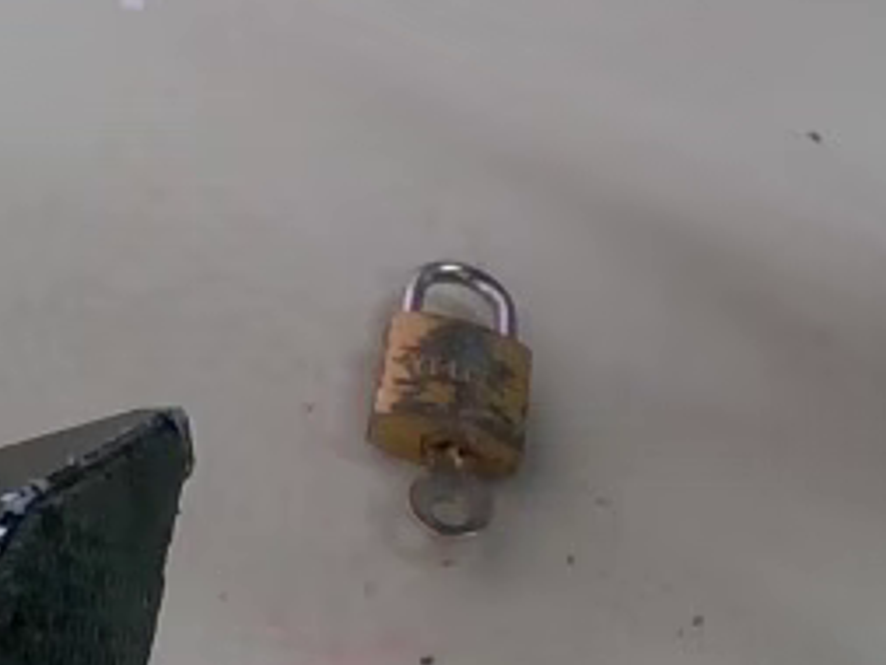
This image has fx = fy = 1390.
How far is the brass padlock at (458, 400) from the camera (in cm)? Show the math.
True size ≈ 2.3 cm
Edges: (379, 385), (527, 413)
Apparent size = √((527 − 379)² + (413 − 385)²) = 151 px
Depth = focal length × true size / apparent size = 1390 × 2.3 / 151 = 21.2 cm
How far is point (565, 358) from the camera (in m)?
0.234
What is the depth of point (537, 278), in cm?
24.6
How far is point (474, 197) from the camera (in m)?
0.256
